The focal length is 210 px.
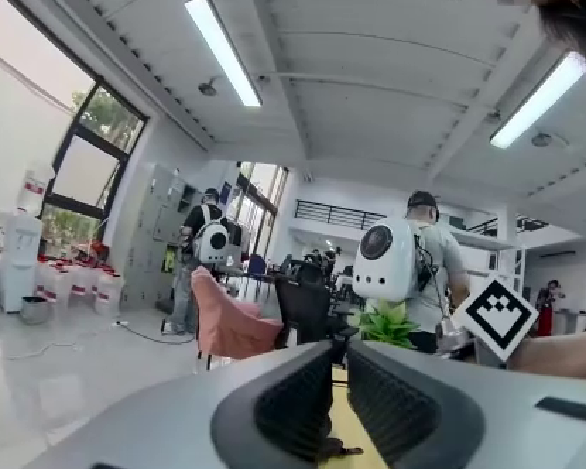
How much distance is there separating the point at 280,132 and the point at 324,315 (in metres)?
2.755

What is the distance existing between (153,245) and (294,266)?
2263 millimetres

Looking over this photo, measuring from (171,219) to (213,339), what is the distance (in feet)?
7.134

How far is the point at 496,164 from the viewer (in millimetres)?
2037

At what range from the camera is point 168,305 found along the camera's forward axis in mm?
2851

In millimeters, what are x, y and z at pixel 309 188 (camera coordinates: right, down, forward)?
(424, -1204, 5500)

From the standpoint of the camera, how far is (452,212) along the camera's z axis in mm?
5361

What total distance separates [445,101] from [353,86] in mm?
959

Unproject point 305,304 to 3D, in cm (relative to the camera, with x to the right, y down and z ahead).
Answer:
(8.1, 49.3, 145.6)

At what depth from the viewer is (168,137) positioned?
122.10 inches

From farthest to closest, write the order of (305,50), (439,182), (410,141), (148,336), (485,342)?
(439,182)
(410,141)
(148,336)
(305,50)
(485,342)

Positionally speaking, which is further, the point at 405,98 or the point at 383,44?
the point at 405,98

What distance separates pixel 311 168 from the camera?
11.476ft

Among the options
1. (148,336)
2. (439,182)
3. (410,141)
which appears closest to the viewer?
(148,336)

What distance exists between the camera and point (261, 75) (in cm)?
191.4

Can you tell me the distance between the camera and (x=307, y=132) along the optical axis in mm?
2938

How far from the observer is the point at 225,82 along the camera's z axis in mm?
2305

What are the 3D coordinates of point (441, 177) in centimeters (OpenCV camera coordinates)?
(228.9, -93.4, 277.5)

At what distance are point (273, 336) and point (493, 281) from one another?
1.678 m

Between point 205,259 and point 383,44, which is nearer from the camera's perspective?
point 383,44

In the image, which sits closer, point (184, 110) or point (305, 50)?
point (305, 50)

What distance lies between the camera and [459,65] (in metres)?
1.173

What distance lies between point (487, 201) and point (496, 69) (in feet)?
7.599
